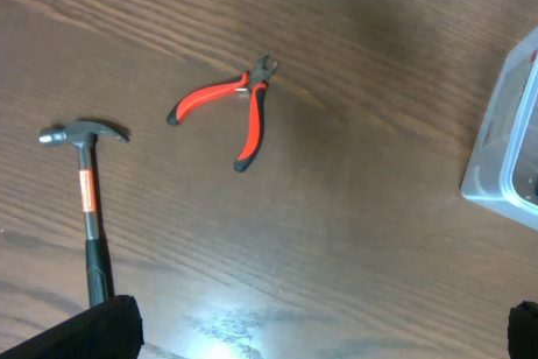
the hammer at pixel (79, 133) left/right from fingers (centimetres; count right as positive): -21
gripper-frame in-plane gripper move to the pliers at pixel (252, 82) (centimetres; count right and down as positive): -7, 0
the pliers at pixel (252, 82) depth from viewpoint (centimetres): 35
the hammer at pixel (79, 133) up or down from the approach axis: down
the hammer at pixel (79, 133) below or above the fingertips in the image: above
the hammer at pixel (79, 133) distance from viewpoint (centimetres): 32
